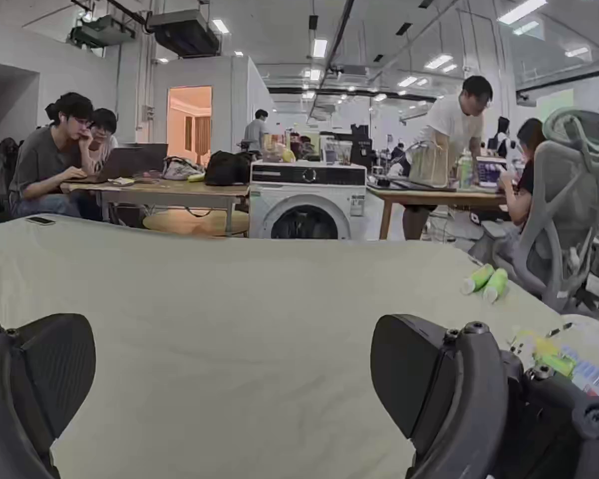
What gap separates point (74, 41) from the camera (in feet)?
11.188

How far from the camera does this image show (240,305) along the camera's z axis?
2.035ft

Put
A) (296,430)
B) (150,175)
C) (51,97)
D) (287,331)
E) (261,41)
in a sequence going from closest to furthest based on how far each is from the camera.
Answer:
(296,430) → (287,331) → (150,175) → (51,97) → (261,41)

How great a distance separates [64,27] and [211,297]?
6944 millimetres

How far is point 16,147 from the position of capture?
2695 mm

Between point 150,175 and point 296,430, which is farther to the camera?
point 150,175

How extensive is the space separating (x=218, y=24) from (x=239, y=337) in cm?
829.1

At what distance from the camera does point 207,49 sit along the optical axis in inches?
192.09

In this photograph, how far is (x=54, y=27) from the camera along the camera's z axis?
3.156m

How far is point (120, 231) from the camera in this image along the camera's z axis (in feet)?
3.320

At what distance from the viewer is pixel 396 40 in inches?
274.89

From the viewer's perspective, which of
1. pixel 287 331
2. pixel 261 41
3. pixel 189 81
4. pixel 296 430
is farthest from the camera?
pixel 261 41

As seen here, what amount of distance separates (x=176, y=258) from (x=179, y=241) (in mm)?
182

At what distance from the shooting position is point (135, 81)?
467.0cm

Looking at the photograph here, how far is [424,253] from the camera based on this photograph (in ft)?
3.377

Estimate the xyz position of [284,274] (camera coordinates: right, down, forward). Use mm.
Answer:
(-41, 100, 804)

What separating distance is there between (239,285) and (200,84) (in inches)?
243.35

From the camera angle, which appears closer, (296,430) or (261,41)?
(296,430)

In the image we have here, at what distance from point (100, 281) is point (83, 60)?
590.5 centimetres

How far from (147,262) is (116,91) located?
6.112m

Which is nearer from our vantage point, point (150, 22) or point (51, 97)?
point (51, 97)

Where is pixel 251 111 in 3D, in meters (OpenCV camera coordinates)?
(-1.037, -2.970, 6.058)

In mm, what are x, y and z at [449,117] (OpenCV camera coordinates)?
(1066, -749, 1670)
